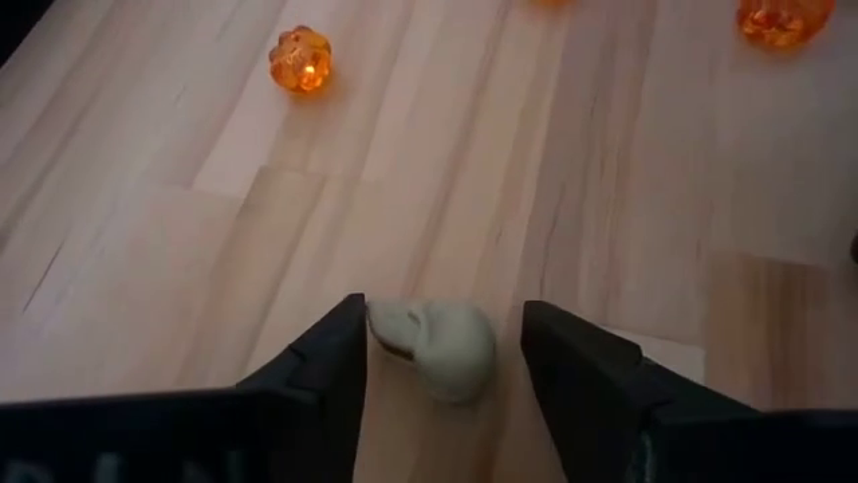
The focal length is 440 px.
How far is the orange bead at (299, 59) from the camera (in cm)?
15.9
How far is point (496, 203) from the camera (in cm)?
12.6
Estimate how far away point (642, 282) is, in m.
0.110
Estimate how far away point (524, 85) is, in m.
0.141
